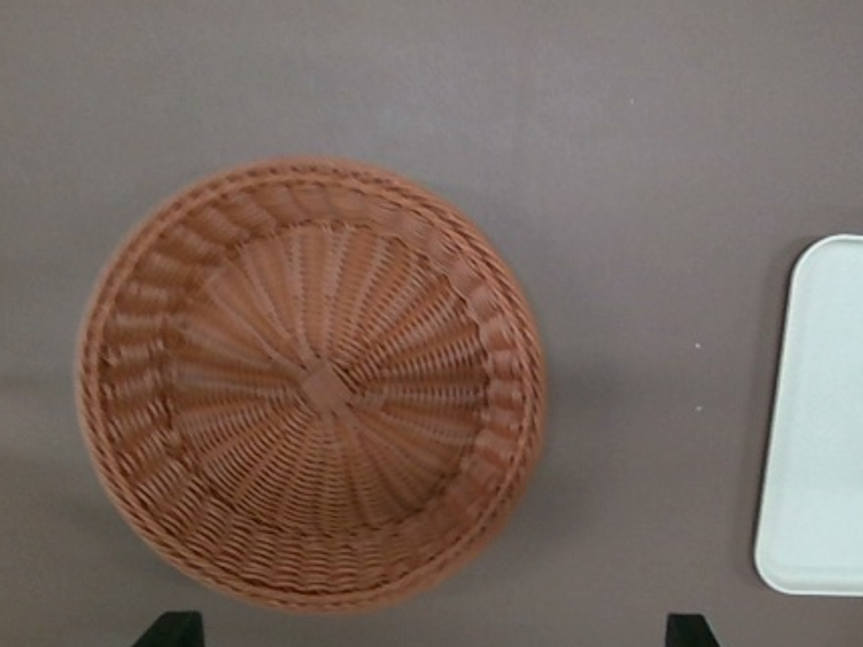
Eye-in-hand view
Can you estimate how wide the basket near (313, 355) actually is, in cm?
29.0 centimeters.
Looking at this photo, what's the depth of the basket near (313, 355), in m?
0.533 meters.
